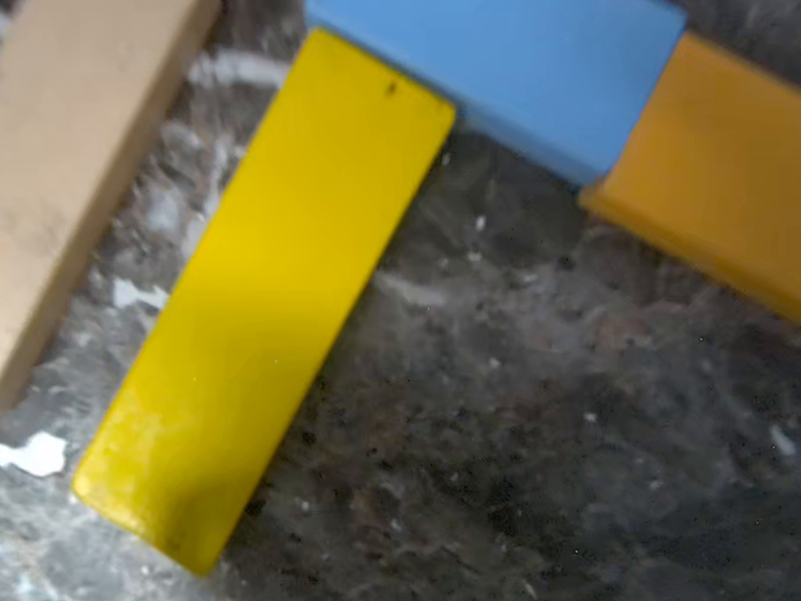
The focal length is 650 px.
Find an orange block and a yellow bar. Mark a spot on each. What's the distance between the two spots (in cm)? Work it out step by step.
Orange block: at (762, 187), depth ≈ 10.8 cm
Yellow bar: at (353, 131), depth ≈ 11.4 cm
Gap across the image ≈ 6.9 cm
Depth gap = 11.4 - 10.8 = 0.6 cm
Total distance = √(gap across the image² + depth gap²) = √(6.9² + 0.6²) = 6.9 cm
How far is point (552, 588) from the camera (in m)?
0.12
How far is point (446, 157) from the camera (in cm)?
12.7
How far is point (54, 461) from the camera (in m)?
0.13
